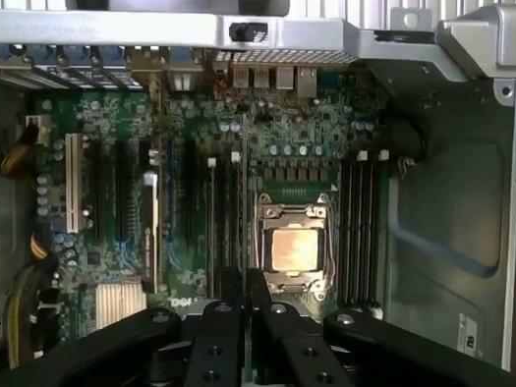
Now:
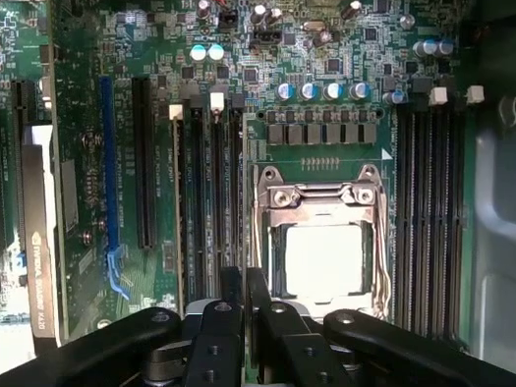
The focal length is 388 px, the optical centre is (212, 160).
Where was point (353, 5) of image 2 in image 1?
[315, 101]
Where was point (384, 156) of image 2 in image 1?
[333, 189]
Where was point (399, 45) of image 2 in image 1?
[343, 123]
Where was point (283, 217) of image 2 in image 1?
[271, 224]
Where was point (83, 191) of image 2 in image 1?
[164, 206]
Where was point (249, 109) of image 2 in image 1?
[252, 159]
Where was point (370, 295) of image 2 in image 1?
[322, 272]
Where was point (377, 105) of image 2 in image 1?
[329, 158]
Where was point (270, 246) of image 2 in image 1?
[263, 241]
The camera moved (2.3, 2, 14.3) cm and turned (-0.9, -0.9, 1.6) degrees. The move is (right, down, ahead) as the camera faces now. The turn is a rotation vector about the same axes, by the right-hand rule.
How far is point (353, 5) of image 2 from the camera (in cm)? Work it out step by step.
Same point in image 1: (315, 101)
Lens distortion: small
Corrected for the turn = (315, 101) rotated by (0.9, 0.9, -1.6) degrees = (320, 92)
Parallax in y = 92 - 5 = 87 px
Pixels from centre = 92 - 160 = -68 px
Depth = (focal length · move down - pixels from centre · move ahead) / parallax = (388 · 2 - (-68) · 14.3) / 87 = (776 - (-972.4)) / 87 = 1748.4 / 87 = 20.1 cm
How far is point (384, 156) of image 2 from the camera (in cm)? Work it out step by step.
Same point in image 1: (333, 189)
Lens distortion: small
Corrected for the turn = (333, 189) rotated by (0.9, 0.9, -1.6) degrees = (340, 180)
Parallax in x = 340 - 384 = -44 px
Pixels from centre = 340 - 212 = 128 px
Depth = (focal length · move right - pixels from centre · move ahead) / parallax = (388 · 2.3 - 128 · 14.3) / (-44) = (892.4 - 1830.4) / (-44) = -938 / (-44) = 21.3 cm
